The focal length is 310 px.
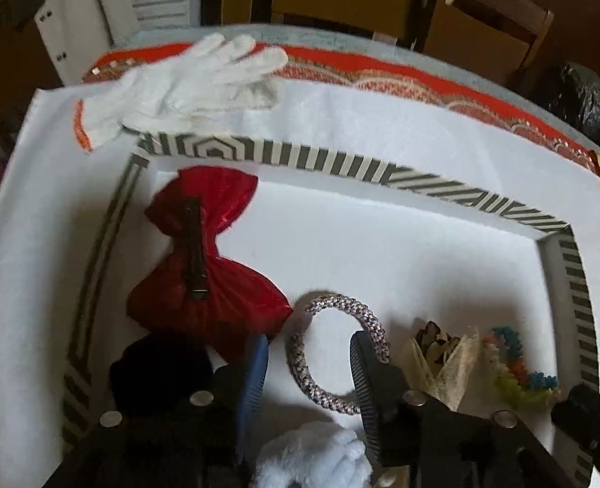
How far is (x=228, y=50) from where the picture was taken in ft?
0.79

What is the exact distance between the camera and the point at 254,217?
17.8cm

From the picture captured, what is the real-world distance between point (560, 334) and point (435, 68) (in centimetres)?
33.6

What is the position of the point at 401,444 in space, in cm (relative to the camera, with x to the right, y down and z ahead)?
(2.5, 5.0, 6.2)

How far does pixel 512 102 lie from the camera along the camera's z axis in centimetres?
33.8

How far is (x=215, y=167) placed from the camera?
16.9 centimetres

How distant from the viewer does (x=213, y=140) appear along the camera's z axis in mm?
160

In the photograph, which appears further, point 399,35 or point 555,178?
point 399,35

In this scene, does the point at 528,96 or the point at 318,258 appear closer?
the point at 318,258

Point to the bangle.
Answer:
[334, 350]

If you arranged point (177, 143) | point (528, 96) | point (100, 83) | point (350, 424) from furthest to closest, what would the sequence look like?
point (528, 96) → point (100, 83) → point (177, 143) → point (350, 424)

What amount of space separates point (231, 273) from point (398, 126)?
0.633 feet

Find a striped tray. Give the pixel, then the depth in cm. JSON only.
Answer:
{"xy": [359, 165], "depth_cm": 17.1}

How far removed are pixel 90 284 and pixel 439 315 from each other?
0.631 feet

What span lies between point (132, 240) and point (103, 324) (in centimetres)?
5.0

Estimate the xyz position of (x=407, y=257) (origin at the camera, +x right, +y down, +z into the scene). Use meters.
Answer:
(0.067, 0.008, 0.183)

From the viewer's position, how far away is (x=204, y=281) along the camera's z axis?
0.457 ft

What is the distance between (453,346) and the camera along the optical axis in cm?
12.7

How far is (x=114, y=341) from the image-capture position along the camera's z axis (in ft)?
0.44
